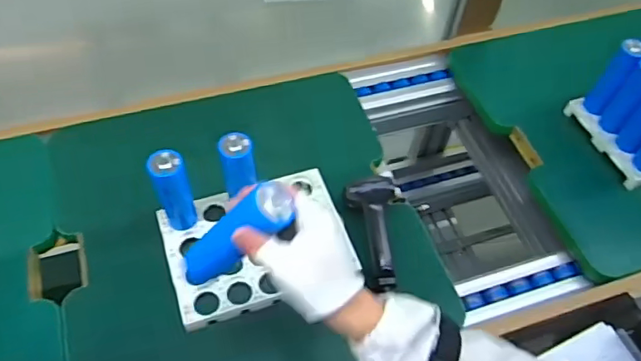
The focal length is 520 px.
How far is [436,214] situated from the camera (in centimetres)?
138.7

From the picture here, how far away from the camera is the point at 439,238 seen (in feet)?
4.344

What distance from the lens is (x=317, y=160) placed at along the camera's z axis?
81.4cm

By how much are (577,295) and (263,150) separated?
523 millimetres

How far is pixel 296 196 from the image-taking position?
17.17 inches

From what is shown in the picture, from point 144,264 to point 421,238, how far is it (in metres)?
0.436

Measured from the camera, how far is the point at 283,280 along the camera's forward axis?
0.420 metres

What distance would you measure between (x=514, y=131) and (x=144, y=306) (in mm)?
680

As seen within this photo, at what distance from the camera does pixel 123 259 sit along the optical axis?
31.67 inches

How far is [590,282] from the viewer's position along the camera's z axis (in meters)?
0.737

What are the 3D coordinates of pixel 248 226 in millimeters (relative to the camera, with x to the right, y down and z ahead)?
(-58, 37, 409)

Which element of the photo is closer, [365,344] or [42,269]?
[365,344]

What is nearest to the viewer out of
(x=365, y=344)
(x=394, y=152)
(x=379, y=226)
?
(x=365, y=344)

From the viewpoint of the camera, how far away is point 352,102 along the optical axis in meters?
0.865

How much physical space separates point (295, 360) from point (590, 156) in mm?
581

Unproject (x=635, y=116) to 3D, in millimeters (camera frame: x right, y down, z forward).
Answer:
(476, -96, 789)

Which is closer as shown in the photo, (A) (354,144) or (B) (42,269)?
(B) (42,269)

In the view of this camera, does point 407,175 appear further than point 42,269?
Yes

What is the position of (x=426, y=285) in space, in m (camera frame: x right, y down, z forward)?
(0.143, 0.144, 0.694)

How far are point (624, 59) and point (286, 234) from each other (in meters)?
0.647

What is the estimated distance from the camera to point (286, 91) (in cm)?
83.8

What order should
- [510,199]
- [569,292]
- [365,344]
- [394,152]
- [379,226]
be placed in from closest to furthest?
1. [365,344]
2. [379,226]
3. [569,292]
4. [510,199]
5. [394,152]

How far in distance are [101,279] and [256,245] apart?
48.6 cm
